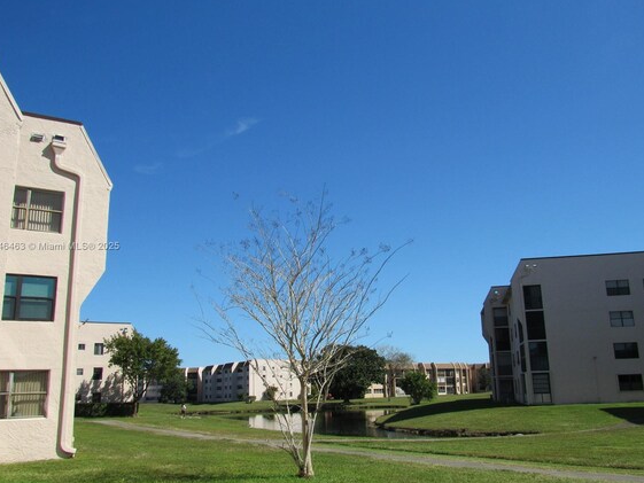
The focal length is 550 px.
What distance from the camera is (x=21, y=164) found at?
1638 cm

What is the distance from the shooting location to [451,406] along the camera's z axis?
5336 cm

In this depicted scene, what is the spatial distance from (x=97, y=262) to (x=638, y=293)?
43.0 metres

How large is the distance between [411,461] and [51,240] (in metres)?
12.6

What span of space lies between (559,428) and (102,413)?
37647mm

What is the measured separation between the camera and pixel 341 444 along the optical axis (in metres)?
24.9

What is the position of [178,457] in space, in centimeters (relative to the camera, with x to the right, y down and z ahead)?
(-436, 657, 1678)

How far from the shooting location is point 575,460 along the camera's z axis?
18.6m

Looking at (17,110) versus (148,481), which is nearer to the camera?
(148,481)

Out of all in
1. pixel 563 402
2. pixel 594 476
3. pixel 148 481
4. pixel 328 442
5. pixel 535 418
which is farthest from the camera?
pixel 563 402

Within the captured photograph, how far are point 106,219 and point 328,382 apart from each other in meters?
9.44

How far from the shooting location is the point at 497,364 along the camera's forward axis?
59.0m

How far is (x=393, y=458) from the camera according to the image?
17.8m

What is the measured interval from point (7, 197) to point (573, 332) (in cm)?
4337

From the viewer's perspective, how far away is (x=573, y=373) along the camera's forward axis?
44.2 meters

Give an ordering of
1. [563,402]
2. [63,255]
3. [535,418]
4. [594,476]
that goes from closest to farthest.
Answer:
[594,476], [63,255], [535,418], [563,402]

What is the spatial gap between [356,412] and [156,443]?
2131 inches

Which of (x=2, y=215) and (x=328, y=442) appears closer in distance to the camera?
(x=2, y=215)

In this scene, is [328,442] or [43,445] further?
[328,442]

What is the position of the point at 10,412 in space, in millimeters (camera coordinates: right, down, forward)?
(-8463, 4663, 15181)

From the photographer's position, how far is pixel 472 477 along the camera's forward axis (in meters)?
12.4

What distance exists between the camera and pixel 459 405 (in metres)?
54.2

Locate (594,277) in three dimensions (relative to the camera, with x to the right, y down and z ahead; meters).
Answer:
(23.05, 3.02, 45.68)
